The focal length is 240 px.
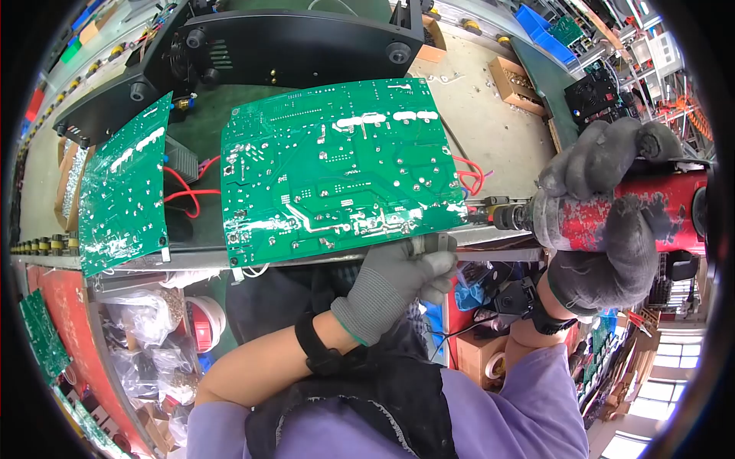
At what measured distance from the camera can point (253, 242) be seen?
19.2 cm

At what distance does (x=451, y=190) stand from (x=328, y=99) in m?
0.153

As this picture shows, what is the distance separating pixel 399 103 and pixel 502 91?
19.08 inches

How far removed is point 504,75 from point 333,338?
2.277ft

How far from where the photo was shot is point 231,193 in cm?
19.4

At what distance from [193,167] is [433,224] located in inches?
10.51

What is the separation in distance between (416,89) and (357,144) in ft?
0.319

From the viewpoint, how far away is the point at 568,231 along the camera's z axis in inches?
3.46

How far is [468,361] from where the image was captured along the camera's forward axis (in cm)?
72.0

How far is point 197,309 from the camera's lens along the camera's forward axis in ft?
2.379

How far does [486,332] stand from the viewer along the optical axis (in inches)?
25.94

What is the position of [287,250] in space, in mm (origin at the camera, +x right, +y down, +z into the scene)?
(-66, 23, 194)

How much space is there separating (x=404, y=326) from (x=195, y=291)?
1027 mm

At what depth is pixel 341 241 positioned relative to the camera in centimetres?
19.7

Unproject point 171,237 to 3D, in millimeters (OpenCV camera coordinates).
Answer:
(-237, 17, 217)

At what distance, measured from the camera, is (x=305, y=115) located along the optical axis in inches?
8.20

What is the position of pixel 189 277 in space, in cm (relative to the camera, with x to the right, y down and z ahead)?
(-49.5, 15.2, 51.5)

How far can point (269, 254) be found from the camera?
0.193 meters
